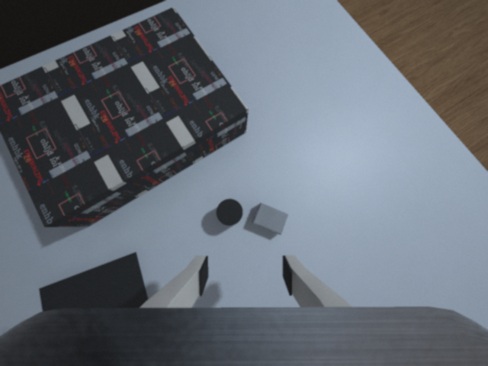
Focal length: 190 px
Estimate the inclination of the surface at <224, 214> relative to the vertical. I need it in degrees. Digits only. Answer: 90
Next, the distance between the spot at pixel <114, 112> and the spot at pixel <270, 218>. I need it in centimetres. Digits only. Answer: 20
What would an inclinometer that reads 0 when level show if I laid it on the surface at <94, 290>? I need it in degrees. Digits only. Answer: 0
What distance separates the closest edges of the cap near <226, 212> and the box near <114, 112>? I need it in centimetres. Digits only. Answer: 7
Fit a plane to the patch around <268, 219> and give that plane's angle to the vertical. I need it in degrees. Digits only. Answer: 90
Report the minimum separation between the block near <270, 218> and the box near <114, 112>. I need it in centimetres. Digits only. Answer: 9
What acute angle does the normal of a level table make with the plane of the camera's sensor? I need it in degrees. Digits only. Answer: 78
